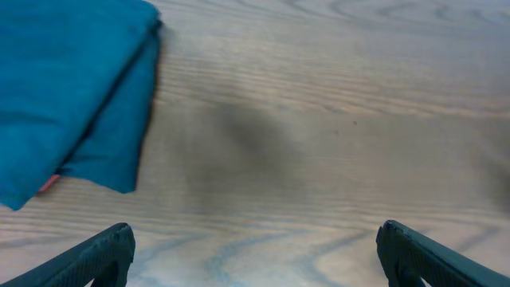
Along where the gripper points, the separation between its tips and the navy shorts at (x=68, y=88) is 19 cm.
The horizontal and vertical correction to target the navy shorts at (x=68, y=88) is 19 cm left and 1 cm up.
